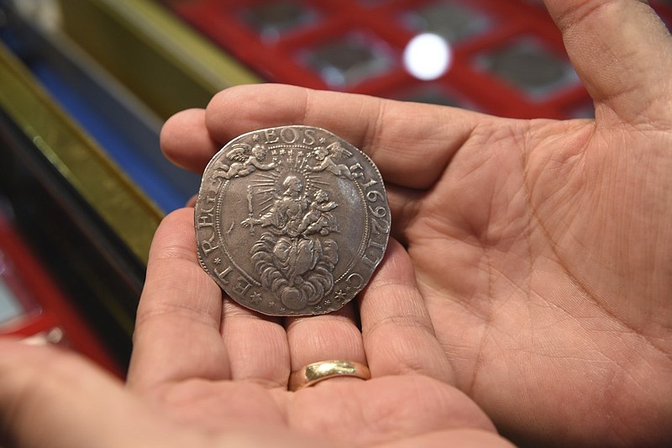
Checking: how far is the gold wedding ring from my camera right now?
Answer: 0.224 meters
Next, the distance between the antique coin located at (x=291, y=220) and the gold wedding ring located at (x=326, y=372).
Answer: 0.047 meters
How far back from the lens is the antique coin located at (x=291, y=220)?
Answer: 0.250 meters
How far is the spot at pixel (x=627, y=92) from me, looking through this camera?
Answer: 0.240 meters
Does the gap between the lens and the spot at pixel (x=220, y=248) exceed 0.6 meters?
Answer: nope
From where this photo was taken, how far away is the spot at pixel (x=370, y=248)?
Answer: 0.252 meters
Any idea how far the spot at pixel (x=338, y=218) is from the spot at pixel (x=627, y=92)?
Answer: 0.085 meters
